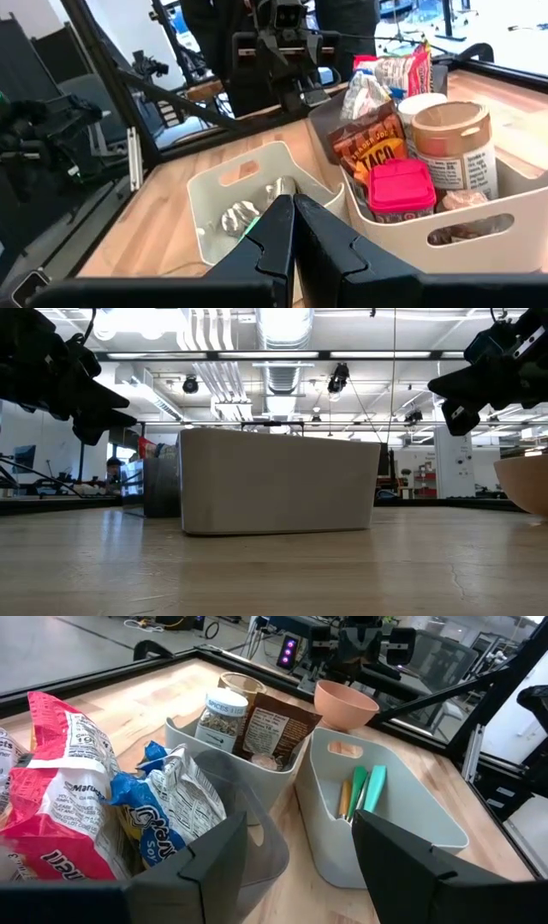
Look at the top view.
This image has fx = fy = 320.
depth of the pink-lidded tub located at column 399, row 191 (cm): 24
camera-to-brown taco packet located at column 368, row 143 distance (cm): 31
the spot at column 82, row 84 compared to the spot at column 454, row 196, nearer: spot at column 454, row 196
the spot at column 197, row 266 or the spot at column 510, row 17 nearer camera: spot at column 197, row 266
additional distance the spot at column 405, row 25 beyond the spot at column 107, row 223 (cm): 418
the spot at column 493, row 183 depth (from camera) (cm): 27
